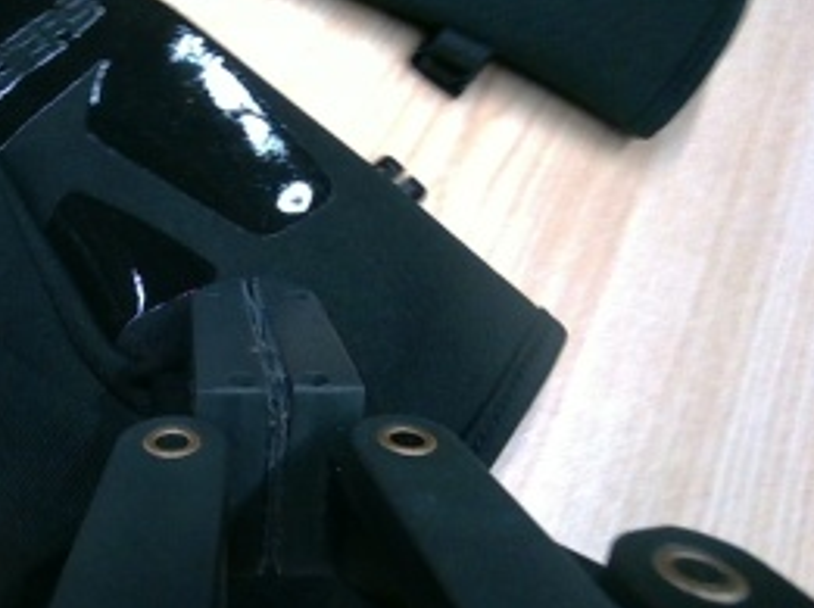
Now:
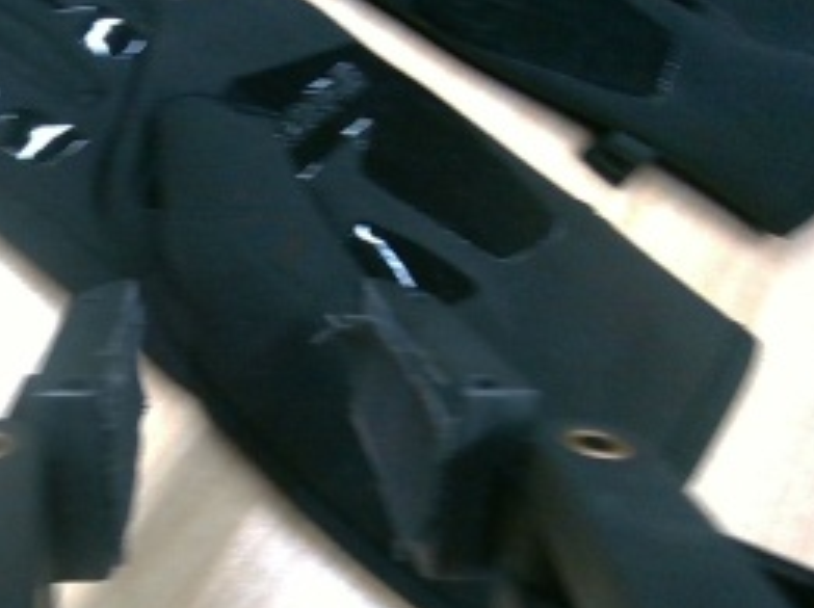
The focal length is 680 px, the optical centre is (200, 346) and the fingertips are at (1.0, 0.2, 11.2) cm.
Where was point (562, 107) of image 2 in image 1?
[383, 4]
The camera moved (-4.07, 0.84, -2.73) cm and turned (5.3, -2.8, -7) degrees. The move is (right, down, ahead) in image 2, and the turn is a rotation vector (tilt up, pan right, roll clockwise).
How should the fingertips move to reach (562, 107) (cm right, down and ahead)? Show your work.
Same point in image 1: (383, 4)
Lens distortion: small
With the camera's turn undone = (383, 4) rotated by (-5.3, 2.8, 7) degrees = (447, 101)
Parallax in x = 447 - 562 = -115 px
Pixels from centre = 447 - 200 = 247 px
Depth = (focal length * move right - pixels from centre * move ahead) / parallax = (680 * (-4.07) - 247 * (-2.73)) / (-115) = (-2767.6 - (-674.31)) / (-115) = -2093.29 / (-115) = 18.2 cm
Right of the camera: about 9.8 cm
Down from the camera: about -6.5 cm
From the fingertips = (right, down, depth) - fingertips = (9.8, -6.5, 18.2) - (1.0, 0.2, 11.2) = (8.8, -6.7, 7.0) cm
Would closing now pinch that exact spot? no
